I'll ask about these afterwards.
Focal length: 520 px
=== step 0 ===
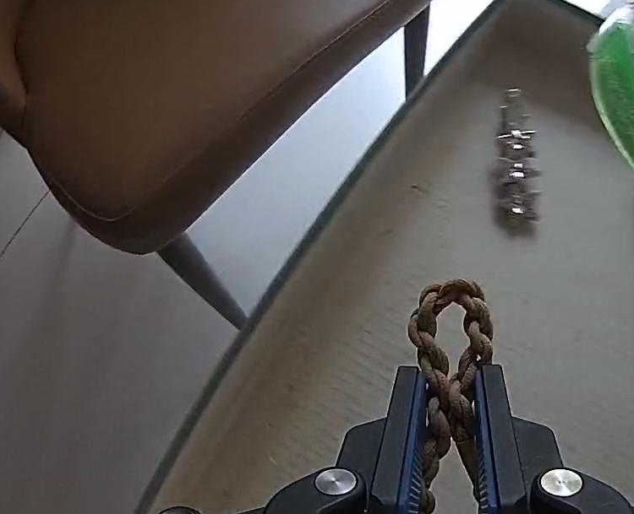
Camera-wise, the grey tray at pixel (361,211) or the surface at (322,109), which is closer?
The grey tray at pixel (361,211).
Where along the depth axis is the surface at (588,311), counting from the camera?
6.9 inches.
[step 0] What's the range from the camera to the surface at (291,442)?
6.8 inches.
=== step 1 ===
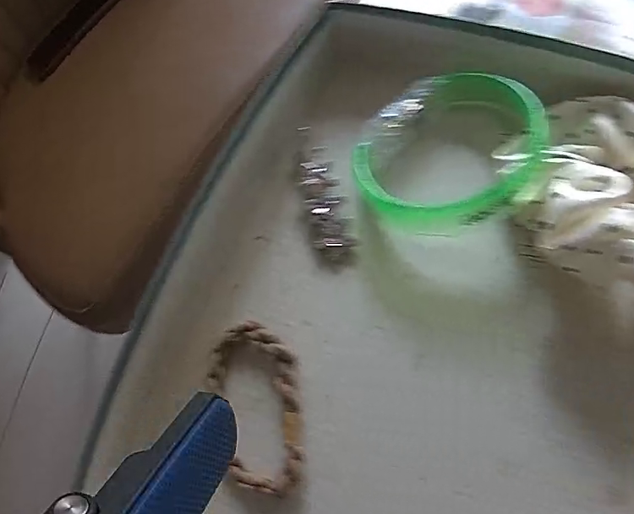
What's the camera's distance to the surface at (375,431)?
6.9 inches.
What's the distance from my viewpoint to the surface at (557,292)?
6.9 inches.
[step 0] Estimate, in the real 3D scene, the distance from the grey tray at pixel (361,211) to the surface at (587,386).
4.1 inches.
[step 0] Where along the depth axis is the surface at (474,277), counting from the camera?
7.4 inches.
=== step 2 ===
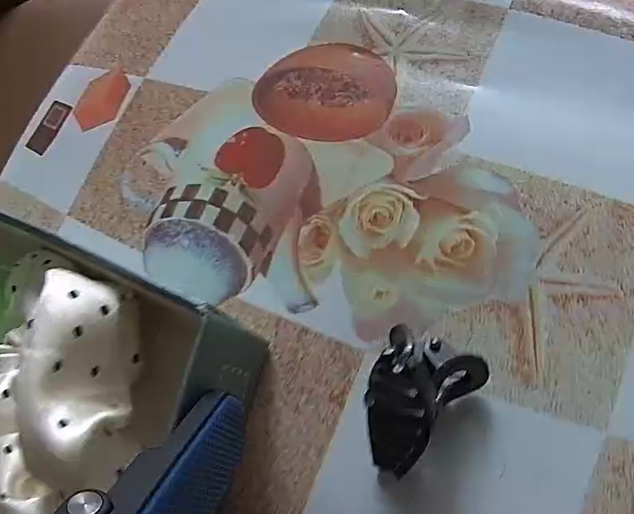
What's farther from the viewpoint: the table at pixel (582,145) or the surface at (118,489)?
The table at pixel (582,145).
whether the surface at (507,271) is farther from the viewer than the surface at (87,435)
Yes.
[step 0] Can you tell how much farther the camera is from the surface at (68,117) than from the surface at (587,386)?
10.0 inches.
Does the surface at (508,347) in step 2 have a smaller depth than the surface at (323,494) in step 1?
Yes.
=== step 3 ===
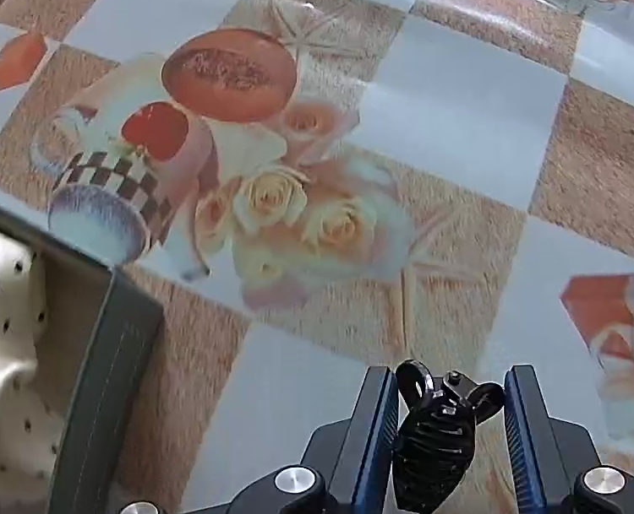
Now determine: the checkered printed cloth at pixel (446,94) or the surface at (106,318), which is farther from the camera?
The checkered printed cloth at pixel (446,94).
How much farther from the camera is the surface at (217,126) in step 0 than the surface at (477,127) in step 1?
7.2 inches.
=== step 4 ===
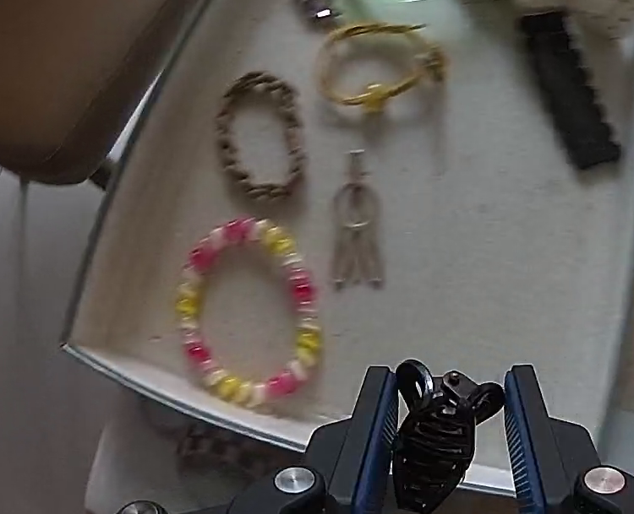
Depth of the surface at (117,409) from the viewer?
8.5 inches.
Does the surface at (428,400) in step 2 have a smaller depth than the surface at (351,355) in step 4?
Yes.
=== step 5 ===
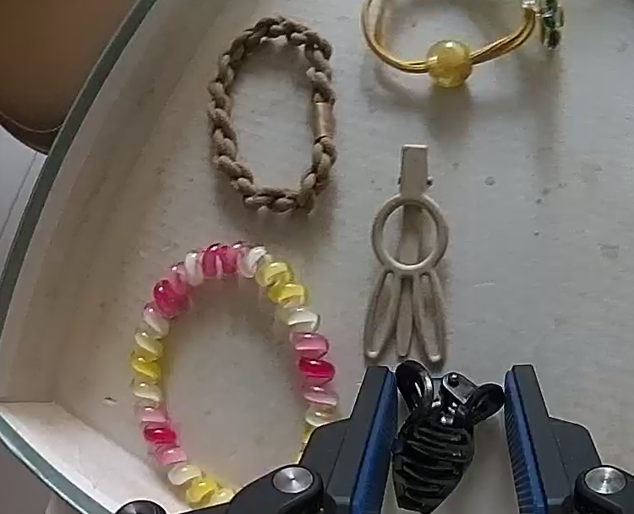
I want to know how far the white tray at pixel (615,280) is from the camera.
4.7 inches.
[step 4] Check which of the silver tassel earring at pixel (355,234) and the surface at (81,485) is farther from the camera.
The surface at (81,485).
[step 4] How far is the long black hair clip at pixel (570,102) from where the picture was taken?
8.4 inches.
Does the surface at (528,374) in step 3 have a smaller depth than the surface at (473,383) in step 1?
Yes.
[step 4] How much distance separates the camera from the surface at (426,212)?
8.5 inches.
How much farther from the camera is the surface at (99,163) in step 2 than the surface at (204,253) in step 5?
2.1 inches.
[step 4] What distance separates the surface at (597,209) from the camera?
8.1 inches.
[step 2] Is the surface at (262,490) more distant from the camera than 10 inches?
No.
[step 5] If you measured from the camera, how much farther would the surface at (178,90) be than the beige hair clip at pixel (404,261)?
1.1 inches.
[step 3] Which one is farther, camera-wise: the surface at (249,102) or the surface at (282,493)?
The surface at (249,102).
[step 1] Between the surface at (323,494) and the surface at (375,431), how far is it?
1.2 inches.
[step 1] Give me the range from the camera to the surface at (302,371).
7.6 inches.
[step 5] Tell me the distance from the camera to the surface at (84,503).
4.5 inches.
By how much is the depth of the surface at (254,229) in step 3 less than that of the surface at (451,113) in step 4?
2.5 inches.
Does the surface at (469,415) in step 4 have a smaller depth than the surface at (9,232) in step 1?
Yes.
